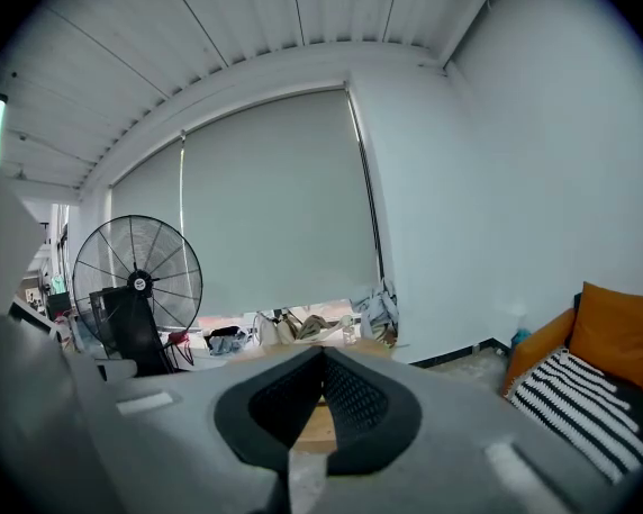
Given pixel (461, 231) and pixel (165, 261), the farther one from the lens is pixel (461, 231).
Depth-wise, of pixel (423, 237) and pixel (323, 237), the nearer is pixel (423, 237).
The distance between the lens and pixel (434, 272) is 1053 millimeters.
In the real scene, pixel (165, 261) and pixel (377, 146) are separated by 1581 millimeters, point to point.
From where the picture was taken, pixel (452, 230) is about 1033 millimeters away.
